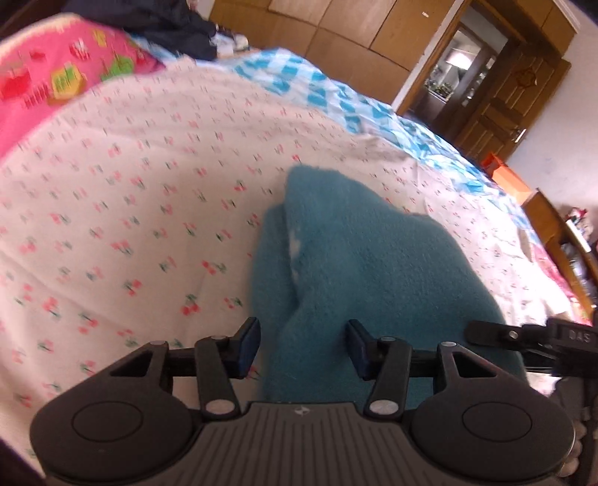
the point at (326, 292) vs the cherry-print sheet seen at (131, 186) farther: the cherry-print sheet seen at (131, 186)
depth at the point at (203, 230): 0.225 m
line length the point at (326, 83) to the cherry-print sheet seen at (131, 186): 0.843 m
distance from camera to the point at (452, 112): 3.051 m
viewer distance to the point at (171, 238): 0.207 m
camera-to-point at (269, 343) distance: 0.164 m
the point at (326, 83) depth value: 0.824 m
